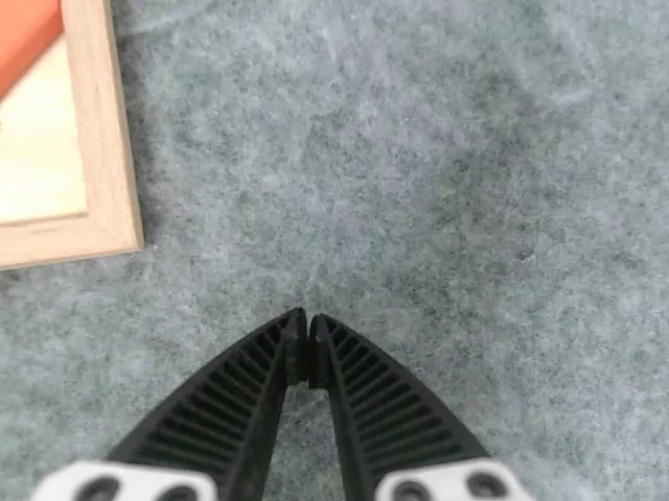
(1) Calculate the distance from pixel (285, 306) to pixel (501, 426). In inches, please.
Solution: Just about 3.0 in.
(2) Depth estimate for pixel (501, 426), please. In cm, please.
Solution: 14.6 cm, roughly.
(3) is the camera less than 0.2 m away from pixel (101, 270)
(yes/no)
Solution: yes
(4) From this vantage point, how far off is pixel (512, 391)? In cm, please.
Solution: The depth is 14.7 cm.
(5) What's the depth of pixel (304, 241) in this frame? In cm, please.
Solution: Roughly 13.9 cm from the viewpoint.
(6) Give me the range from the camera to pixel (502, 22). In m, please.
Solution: It's about 0.153 m away.
